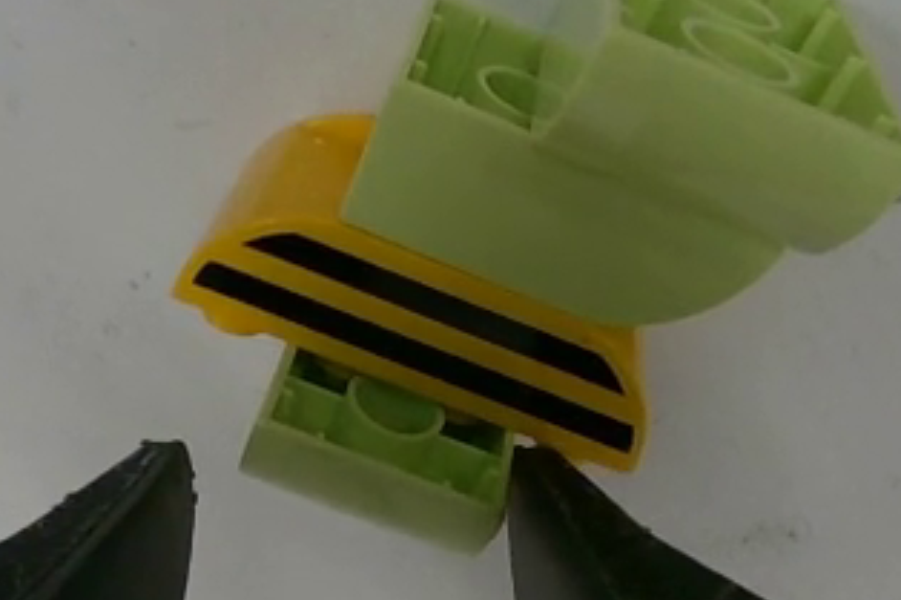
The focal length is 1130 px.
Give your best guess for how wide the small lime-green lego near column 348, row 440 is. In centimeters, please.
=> Probably around 1.6 cm.
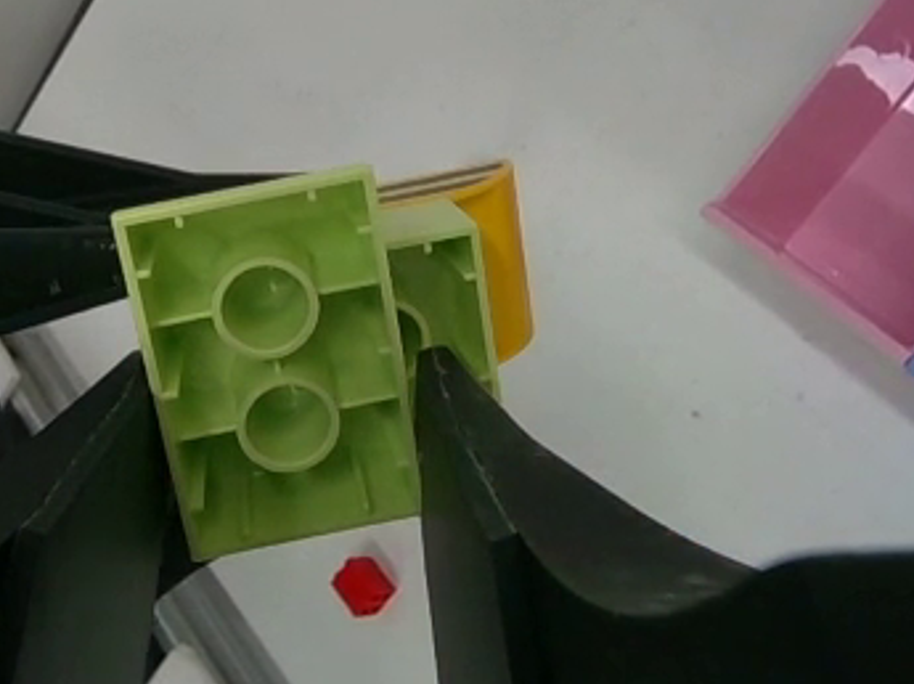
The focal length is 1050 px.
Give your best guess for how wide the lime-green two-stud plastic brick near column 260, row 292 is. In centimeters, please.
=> Probably around 3.1 cm.
